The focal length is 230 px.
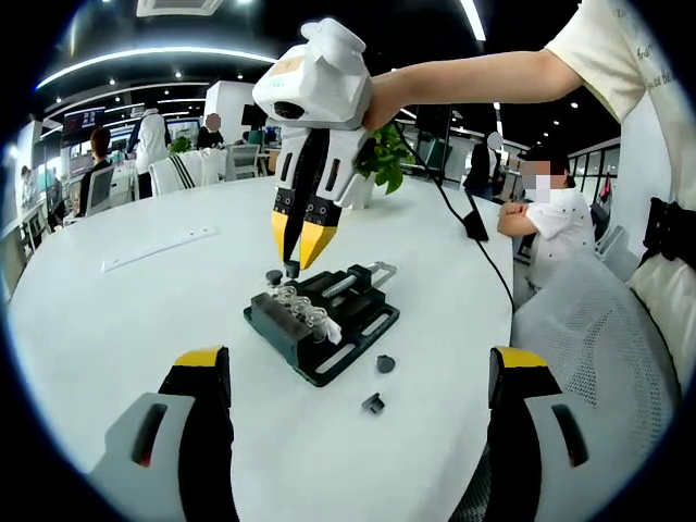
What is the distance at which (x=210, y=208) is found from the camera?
603 mm

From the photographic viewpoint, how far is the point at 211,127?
9.785ft

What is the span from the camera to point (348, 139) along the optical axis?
166 millimetres

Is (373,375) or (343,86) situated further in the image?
(373,375)

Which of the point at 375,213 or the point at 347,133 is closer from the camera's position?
the point at 347,133

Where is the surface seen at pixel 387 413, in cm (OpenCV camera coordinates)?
(2.8, 14.3, 16.5)

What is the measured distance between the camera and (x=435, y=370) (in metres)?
0.21

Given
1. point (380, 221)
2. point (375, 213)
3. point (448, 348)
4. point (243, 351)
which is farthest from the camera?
point (375, 213)

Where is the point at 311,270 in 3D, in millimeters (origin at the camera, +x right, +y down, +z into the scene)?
(-72, 30, 372)

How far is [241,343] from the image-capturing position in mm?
214

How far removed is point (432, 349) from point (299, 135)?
0.873 feet

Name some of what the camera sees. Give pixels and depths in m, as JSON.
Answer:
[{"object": "small dark stopper", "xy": [291, 269], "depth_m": 0.208}]

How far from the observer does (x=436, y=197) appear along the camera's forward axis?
1197mm

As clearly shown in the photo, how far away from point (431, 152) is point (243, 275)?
6.261 feet

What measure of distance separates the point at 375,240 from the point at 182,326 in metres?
0.42

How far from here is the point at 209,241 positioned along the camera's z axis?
1.341 feet

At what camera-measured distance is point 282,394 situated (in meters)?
0.17

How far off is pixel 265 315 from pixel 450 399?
0.658 ft
